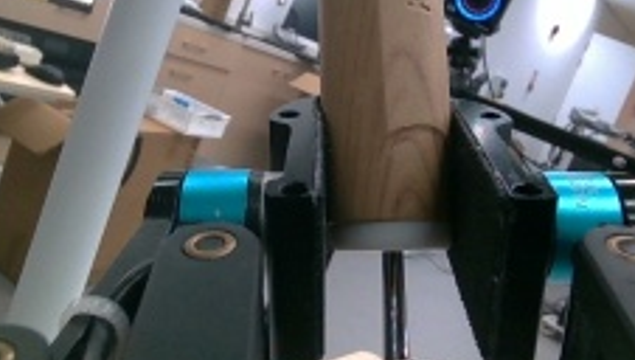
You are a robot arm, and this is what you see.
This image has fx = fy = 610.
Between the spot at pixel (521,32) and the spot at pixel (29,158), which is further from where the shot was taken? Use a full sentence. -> Of the pair the spot at pixel (29,158) and the spot at pixel (521,32), the one farther out is the spot at pixel (521,32).
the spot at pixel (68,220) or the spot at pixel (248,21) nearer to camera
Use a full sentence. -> In this photo, of the spot at pixel (68,220) and the spot at pixel (248,21), the one closer to the camera is the spot at pixel (68,220).
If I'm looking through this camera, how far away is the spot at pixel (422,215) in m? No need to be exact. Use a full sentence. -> The z-distance from the camera to the spot at pixel (422,215) is 0.1 m.
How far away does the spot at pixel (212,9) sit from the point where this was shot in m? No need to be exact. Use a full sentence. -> In this image, the depth of the spot at pixel (212,9) is roughly 3.2 m.
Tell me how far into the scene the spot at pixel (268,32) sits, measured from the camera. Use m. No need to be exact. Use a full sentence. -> From the viewpoint of this photo, the spot at pixel (268,32) is 3.5 m away.
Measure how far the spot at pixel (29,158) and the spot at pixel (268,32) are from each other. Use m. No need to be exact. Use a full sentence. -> Taking depth into account, the spot at pixel (29,158) and the spot at pixel (268,32) are 2.0 m apart.
